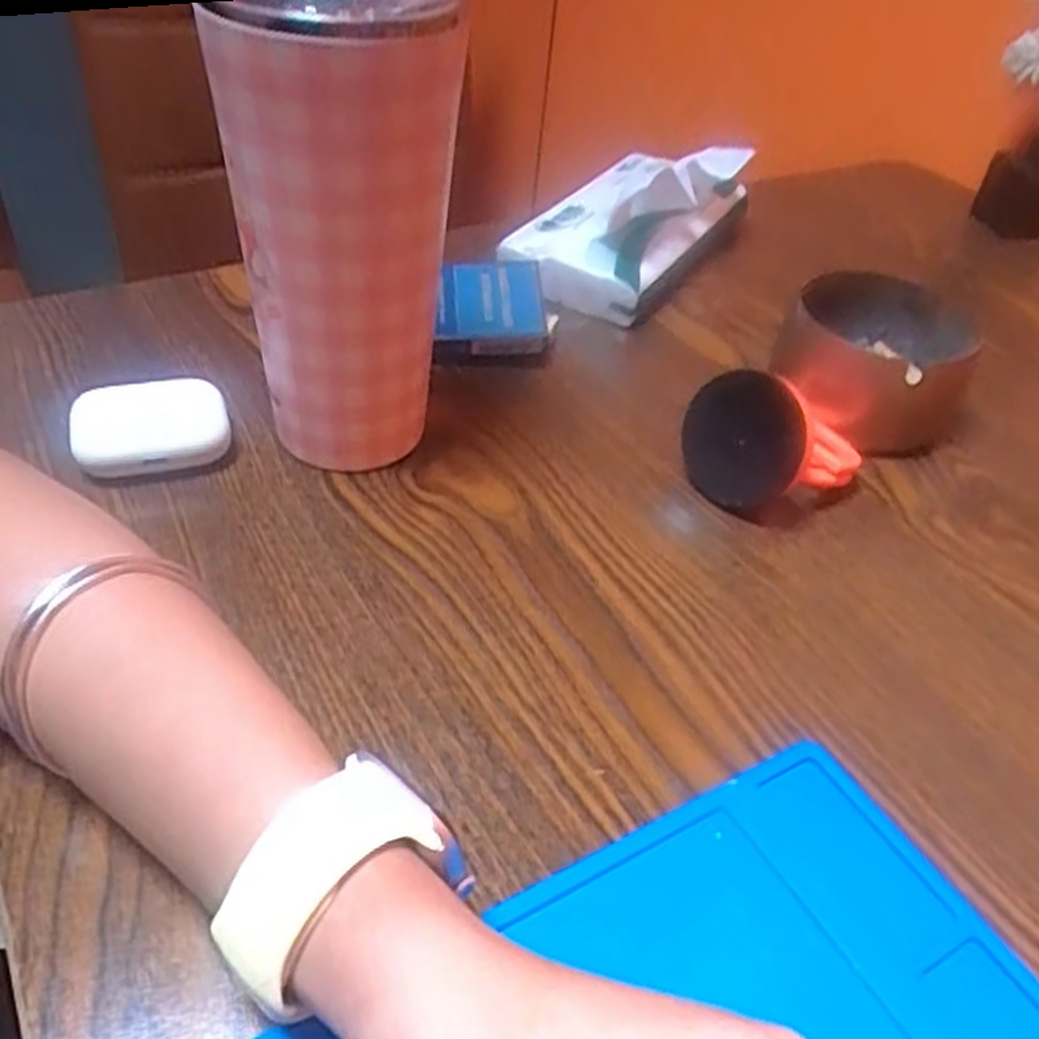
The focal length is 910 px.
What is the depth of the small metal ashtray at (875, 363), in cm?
43.0
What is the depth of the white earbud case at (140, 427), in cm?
36.4
